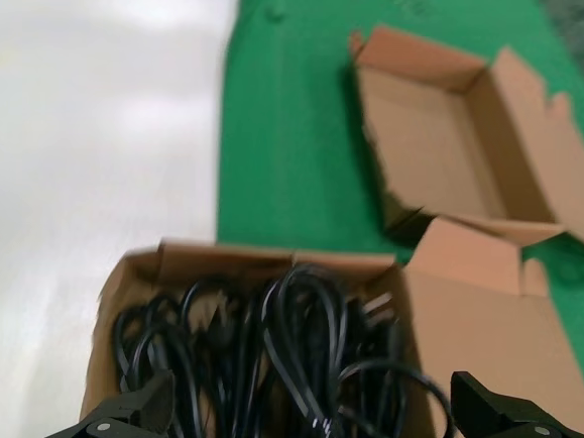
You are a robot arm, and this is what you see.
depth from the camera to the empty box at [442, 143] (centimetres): 49.2
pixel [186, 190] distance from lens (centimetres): 33.6
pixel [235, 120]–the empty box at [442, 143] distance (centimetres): 26.3
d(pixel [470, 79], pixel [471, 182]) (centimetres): 15.9
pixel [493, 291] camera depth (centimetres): 37.8
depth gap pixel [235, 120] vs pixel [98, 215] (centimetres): 9.0
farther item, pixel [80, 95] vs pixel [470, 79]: pixel [470, 79]
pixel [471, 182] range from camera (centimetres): 47.7
